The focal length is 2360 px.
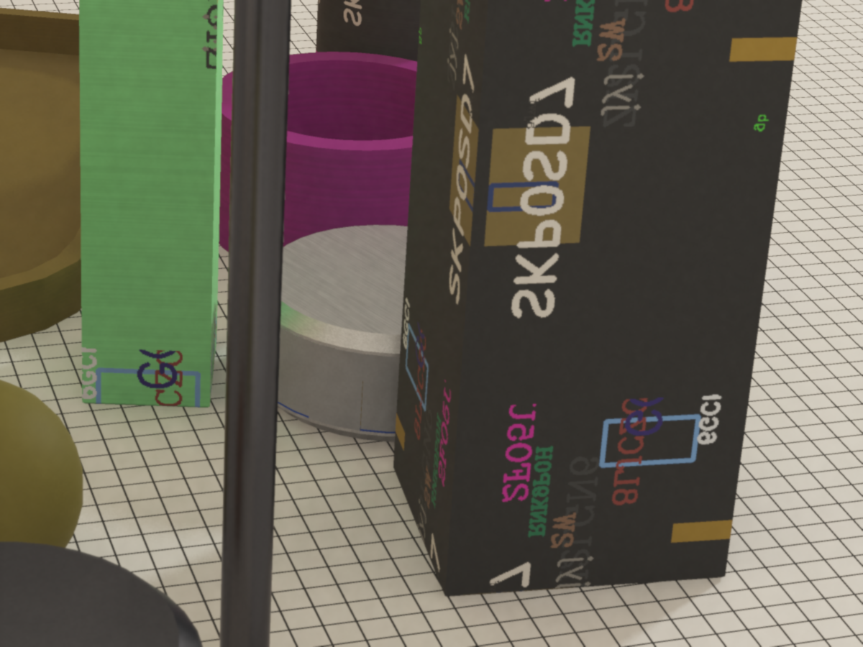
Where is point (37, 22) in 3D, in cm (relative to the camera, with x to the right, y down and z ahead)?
(-15.9, -12.1, 95.1)

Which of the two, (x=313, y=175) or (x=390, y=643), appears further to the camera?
(x=313, y=175)

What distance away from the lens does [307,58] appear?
0.837 metres

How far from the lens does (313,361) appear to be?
2.232ft

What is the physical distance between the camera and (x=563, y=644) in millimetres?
600

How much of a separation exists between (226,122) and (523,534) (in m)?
0.228

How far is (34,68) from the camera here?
939mm

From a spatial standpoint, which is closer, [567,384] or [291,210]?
[567,384]

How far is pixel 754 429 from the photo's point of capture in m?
0.710

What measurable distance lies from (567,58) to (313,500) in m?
0.165

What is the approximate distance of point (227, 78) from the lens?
2.673 ft

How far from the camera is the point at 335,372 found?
67.8cm

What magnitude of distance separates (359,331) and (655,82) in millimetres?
147

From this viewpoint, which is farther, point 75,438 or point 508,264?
point 75,438

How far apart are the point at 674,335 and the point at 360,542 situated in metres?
0.108

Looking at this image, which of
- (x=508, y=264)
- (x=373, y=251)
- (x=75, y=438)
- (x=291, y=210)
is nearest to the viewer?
(x=508, y=264)

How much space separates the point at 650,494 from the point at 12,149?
1.125ft

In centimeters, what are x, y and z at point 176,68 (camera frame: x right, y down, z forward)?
(-7.1, -7.1, 65.3)

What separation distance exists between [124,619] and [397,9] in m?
0.502

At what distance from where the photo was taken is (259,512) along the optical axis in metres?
0.535

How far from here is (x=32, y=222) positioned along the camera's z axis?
80.6 cm

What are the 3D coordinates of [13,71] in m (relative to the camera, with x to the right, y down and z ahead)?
(-0.166, -0.100, 0.935)

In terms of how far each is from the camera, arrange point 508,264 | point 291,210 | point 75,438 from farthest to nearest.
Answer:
point 291,210 → point 75,438 → point 508,264
